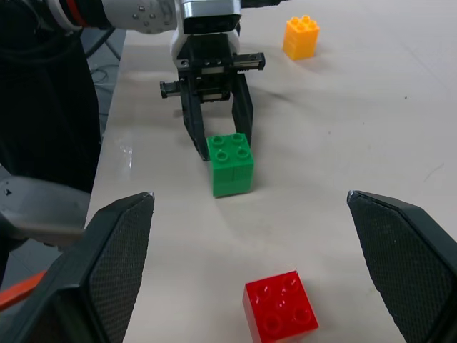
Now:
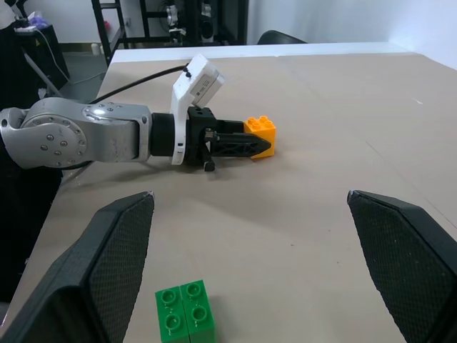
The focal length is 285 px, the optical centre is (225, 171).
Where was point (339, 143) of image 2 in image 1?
[376, 47]
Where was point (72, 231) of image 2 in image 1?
[131, 112]
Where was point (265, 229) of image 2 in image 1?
[301, 116]
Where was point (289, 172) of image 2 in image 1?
[325, 72]
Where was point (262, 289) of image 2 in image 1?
[298, 159]
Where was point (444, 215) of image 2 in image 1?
out of view
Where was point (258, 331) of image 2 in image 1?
[295, 187]
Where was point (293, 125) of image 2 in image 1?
[331, 29]
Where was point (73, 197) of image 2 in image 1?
[126, 86]
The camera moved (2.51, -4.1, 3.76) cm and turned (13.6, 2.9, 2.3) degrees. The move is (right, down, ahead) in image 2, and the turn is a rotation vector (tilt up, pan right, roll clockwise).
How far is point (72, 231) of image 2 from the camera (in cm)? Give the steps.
Same point in image 1: (131, 112)
Lens distortion: small
With the camera's turn undone = (131, 112) rotated by (-13.6, -2.9, -2.3) degrees = (116, 184)
Disparity in y = 184 − 231 = -47 px
Pixels from centre = 184 − 171 = 13 px
Depth = (focal length × move down − pixels from centre × move ahead) ÷ disparity = (285 × (-4.1) − 13 × 3.76) ÷ (-47) = (-1168.5 − 48.88) ÷ (-47) = -1217.38 ÷ (-47) = 25.9 cm
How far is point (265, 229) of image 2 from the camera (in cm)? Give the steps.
Same point in image 1: (301, 116)
Lens distortion: small
With the camera's turn undone = (301, 116) rotated by (-13.6, -2.9, -2.3) degrees = (284, 182)
Disparity in y = 182 − 229 = -47 px
Pixels from centre = 182 − 171 = 11 px
Depth = (focal length × move down − pixels from centre × move ahead) ÷ disparity = (285 × (-4.1) − 11 × 3.76) ÷ (-47) = (-1168.5 − 41.36) ÷ (-47) = -1209.86 ÷ (-47) = 25.7 cm
